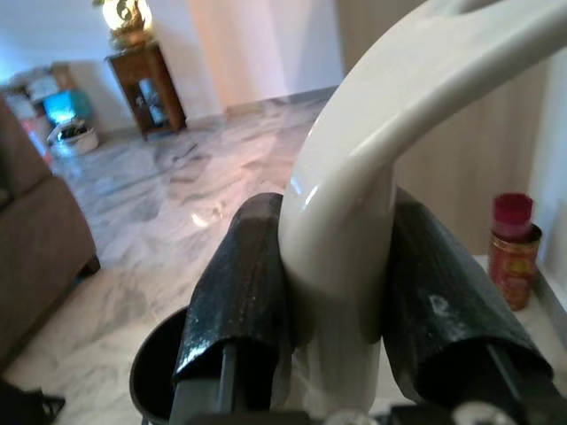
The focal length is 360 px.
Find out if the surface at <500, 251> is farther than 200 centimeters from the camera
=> no
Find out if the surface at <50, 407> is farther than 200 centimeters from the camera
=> no
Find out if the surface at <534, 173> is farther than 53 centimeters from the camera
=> yes
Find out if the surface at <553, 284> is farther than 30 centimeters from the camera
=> yes
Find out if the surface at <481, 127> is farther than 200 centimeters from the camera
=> no
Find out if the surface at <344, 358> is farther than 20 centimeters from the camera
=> no
